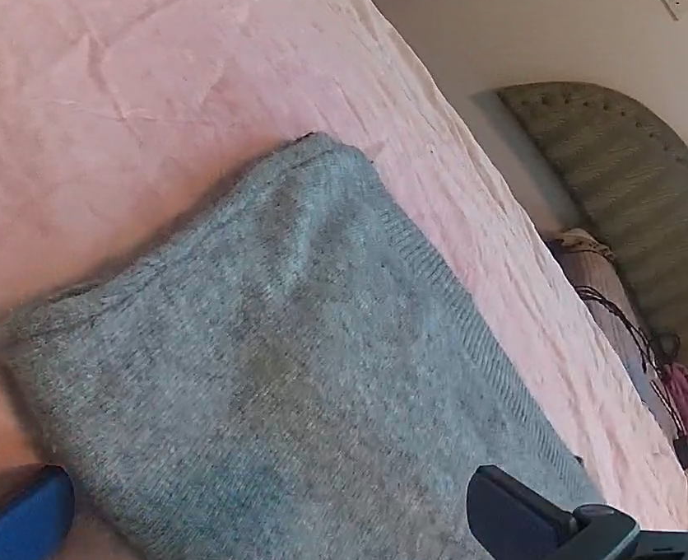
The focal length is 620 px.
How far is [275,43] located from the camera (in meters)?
0.383

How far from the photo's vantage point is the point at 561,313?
0.613m

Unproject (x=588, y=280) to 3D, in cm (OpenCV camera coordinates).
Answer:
(50.7, -0.6, 121.1)

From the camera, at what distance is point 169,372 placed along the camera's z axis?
167mm

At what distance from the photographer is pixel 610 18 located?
4.092ft

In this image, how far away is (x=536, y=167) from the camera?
144.2 cm

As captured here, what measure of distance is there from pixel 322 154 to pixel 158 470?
7.46 inches

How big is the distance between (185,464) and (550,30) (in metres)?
1.402

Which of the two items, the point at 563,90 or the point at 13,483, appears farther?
the point at 563,90

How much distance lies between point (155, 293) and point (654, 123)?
1.432 metres

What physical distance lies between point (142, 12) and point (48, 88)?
9.9 cm

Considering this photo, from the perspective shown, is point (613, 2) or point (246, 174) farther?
point (613, 2)

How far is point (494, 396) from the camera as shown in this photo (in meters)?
0.319

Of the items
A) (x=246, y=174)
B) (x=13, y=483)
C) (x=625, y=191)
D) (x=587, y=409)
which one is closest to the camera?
(x=13, y=483)

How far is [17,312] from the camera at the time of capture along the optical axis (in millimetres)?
140

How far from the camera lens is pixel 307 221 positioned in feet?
0.841

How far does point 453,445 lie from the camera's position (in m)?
0.261

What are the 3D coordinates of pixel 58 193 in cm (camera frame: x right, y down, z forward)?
(-8.8, -2.8, 17.7)

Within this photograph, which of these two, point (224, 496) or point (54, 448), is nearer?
point (54, 448)

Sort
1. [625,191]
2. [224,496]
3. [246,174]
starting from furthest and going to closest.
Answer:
[625,191]
[246,174]
[224,496]

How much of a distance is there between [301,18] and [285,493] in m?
0.385

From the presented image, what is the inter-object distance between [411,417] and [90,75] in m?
0.187

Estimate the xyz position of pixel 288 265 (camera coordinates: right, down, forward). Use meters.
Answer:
(-0.021, -0.006, 0.233)
